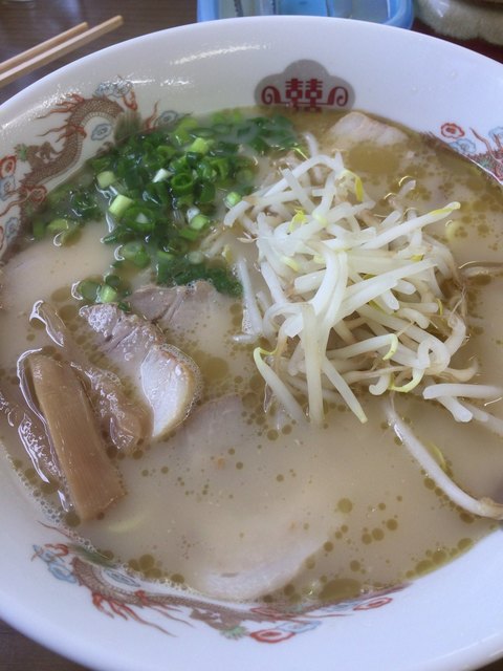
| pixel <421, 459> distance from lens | 342 millimetres |
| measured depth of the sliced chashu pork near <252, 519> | 332 millimetres |
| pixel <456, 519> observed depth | 330 millimetres |
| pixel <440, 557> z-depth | 321 millimetres |
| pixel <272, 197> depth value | 397 millimetres |
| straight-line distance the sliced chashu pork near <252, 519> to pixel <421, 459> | 66 millimetres |
